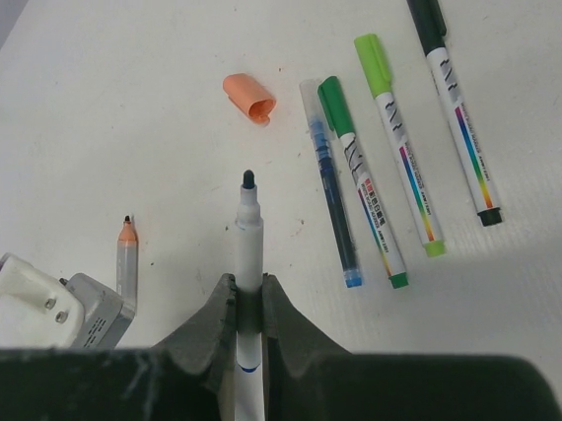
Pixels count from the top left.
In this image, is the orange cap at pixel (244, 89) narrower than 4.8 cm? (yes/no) Yes
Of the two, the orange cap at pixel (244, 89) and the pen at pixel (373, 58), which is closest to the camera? pen
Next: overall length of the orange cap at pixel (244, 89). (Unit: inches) 1.6
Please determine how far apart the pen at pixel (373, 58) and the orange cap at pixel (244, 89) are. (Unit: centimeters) 9.5
